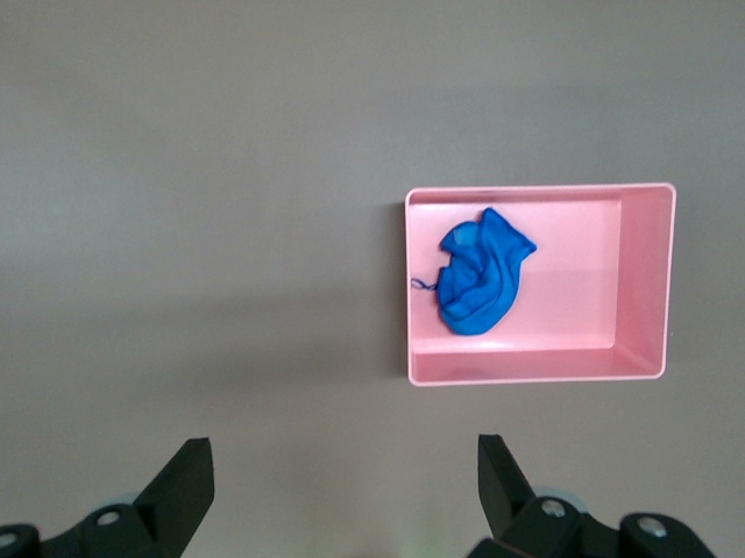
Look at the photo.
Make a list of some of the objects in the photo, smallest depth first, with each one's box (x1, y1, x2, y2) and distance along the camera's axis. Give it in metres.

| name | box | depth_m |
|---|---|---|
| blue cloth bag | [437, 208, 537, 335] | 0.615 |
| pink plastic bin | [405, 184, 675, 386] | 0.646 |

